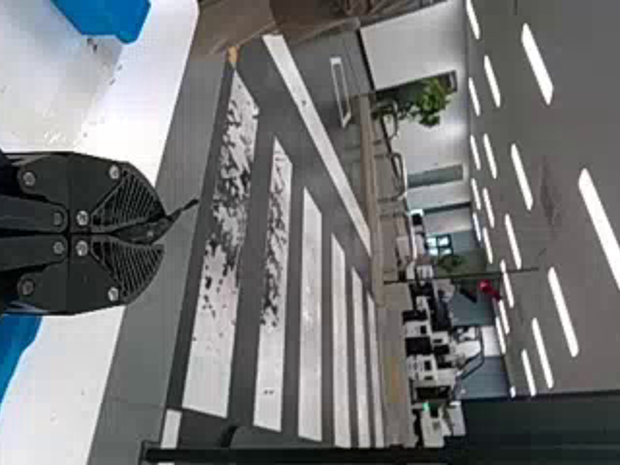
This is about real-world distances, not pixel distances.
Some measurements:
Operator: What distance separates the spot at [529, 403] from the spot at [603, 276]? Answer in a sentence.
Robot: The distance of the spot at [529, 403] from the spot at [603, 276] is about 381 centimetres.
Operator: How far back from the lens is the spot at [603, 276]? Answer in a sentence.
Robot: The spot at [603, 276] appears at a camera distance of 439 centimetres.
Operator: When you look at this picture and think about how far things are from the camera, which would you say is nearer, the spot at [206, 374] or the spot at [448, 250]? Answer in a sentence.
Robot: Of the spot at [206, 374] and the spot at [448, 250], the one in front from the camera's view is the spot at [206, 374].
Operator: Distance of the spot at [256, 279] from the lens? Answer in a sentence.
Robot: The camera sees the spot at [256, 279] at a depth of 278 centimetres.
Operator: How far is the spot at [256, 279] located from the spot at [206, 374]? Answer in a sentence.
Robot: A straight line from the spot at [256, 279] to the spot at [206, 374] would be 82 centimetres long.
